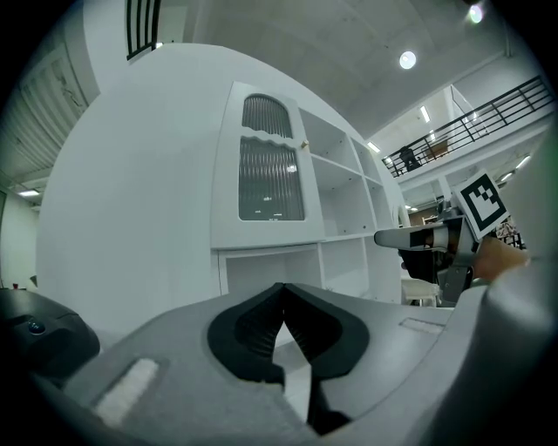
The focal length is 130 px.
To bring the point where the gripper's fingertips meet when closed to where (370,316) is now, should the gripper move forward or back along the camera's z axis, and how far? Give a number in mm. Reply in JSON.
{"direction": "back", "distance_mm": 58}

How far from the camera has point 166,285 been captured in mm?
296

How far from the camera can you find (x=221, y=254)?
259 millimetres

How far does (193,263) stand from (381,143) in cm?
642.0

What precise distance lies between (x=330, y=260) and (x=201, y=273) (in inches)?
24.86

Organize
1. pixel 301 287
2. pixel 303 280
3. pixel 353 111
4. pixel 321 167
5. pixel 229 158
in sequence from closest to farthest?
pixel 301 287 → pixel 229 158 → pixel 303 280 → pixel 321 167 → pixel 353 111

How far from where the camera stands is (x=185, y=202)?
364mm

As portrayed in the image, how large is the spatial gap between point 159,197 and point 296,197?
0.436 meters

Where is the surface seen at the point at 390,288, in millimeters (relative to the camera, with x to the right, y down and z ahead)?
(757, 467, 687)

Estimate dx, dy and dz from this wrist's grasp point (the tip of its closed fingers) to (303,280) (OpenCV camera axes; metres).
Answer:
(0.075, 0.156, 0.322)

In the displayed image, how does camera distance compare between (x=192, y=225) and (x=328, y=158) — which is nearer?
(x=192, y=225)

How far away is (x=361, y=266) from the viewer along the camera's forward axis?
2.685 feet

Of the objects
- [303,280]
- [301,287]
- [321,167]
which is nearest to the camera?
[301,287]

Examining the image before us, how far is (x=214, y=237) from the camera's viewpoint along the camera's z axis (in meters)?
0.247

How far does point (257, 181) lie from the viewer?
1.058 feet

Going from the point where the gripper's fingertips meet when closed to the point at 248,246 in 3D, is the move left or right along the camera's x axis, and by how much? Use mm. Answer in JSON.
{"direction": "left", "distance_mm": 76}

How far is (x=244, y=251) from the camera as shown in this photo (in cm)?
28.4

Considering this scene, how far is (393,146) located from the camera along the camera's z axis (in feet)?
11.817

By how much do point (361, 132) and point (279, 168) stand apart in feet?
19.418

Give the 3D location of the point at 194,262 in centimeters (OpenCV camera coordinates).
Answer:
(-25.2, 12.4, 34.1)

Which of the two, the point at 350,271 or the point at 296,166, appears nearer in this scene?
the point at 296,166

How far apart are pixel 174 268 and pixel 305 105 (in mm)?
1544

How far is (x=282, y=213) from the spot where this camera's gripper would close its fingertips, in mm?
233

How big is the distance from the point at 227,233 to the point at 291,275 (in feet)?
1.168

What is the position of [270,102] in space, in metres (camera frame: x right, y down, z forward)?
(-0.036, -0.472, 0.416)

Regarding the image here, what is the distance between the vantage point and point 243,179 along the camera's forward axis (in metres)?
0.307
